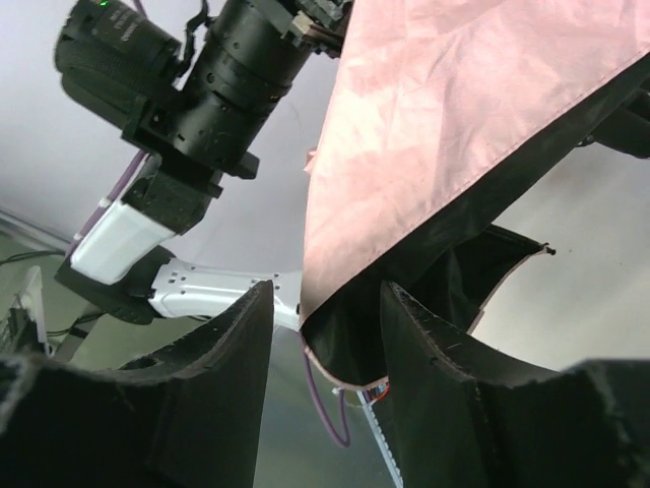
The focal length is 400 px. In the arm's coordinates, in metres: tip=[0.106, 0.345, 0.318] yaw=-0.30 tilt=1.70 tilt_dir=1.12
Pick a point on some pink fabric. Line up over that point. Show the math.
Pink fabric: pixel (448, 83)
Going straight down, the gripper lands at: (334, 291)
Offset right in the image: about 0.076 m
Offset up in the image: about 0.024 m
Image right, in the arm's axes = (cos(yaw), sin(yaw)) = (cos(-0.30), sin(-0.30)) = (0.955, -0.296)
Image up, in the arm's axes = (-sin(yaw), cos(yaw)) = (0.296, 0.955)
Move = offset right * image right + offset up * image up = 0.076 * (0.955, -0.296) + 0.024 * (0.296, 0.955) = (0.080, 0.000) m
Goal = tip + move = (0.106, 0.345) + (0.080, 0.000) = (0.186, 0.345) m
Length of the move = sqrt(0.080^2 + 0.000^2) = 0.080 m
Already lined up (within 0.02 m)? 0.080 >= 0.02, so no
